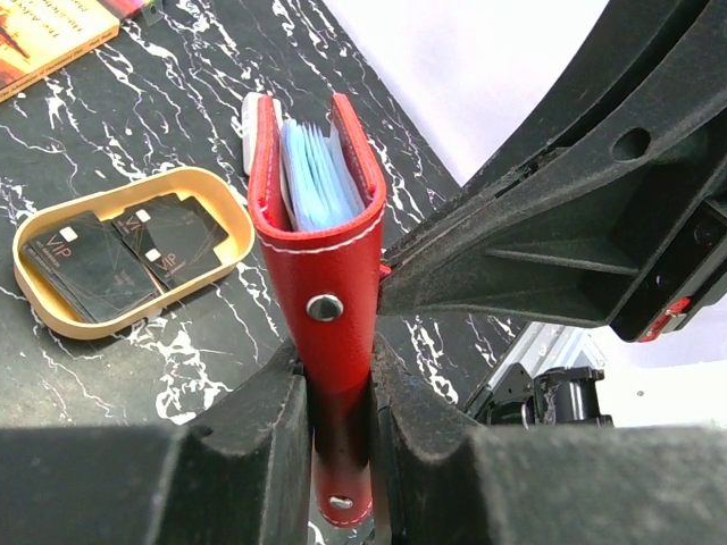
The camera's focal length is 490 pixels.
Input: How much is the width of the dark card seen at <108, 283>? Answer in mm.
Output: Probably around 54 millimeters.
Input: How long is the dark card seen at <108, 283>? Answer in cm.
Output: Best guess, 8.6 centimeters.
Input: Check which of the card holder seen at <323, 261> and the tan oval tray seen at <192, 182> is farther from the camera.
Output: Farther: the tan oval tray
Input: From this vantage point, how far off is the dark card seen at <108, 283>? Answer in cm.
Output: That's 38.6 centimeters.
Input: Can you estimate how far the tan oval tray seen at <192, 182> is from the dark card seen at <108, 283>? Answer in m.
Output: I get 0.131 meters.
